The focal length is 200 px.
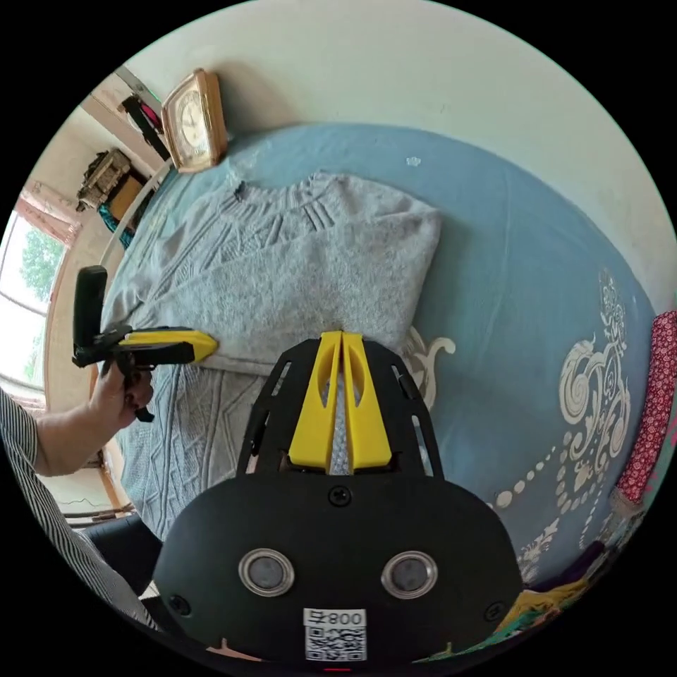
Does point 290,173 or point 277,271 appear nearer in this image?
point 277,271

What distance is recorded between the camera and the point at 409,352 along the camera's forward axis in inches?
9.23

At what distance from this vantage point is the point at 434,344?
0.750ft

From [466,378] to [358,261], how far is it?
0.20 m

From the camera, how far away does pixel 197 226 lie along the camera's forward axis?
0.39 m

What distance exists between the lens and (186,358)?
24.2 centimetres

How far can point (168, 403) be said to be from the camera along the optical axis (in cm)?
31.2

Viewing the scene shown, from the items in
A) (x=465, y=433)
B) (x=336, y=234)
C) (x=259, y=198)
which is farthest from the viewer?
(x=259, y=198)

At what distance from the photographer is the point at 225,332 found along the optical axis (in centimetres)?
28.5

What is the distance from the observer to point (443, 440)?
208mm

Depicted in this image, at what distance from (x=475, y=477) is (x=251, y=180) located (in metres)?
0.75

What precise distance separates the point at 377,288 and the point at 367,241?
2.83 inches

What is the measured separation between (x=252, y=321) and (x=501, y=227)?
0.43 meters

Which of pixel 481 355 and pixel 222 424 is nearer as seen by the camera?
pixel 481 355

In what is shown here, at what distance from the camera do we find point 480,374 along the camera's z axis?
0.21 metres

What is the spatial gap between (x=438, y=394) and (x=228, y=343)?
1.007 ft

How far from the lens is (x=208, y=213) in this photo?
38.0 centimetres

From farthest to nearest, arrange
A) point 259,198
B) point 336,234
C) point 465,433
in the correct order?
point 259,198 > point 336,234 > point 465,433

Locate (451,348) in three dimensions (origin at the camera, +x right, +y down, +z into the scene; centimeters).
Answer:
(13.5, 0.5, 22.3)

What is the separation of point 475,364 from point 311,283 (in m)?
0.24

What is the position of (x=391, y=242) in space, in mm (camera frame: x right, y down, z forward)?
(65, -132, 235)

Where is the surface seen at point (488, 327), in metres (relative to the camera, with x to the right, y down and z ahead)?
(0.188, -0.021, 0.214)
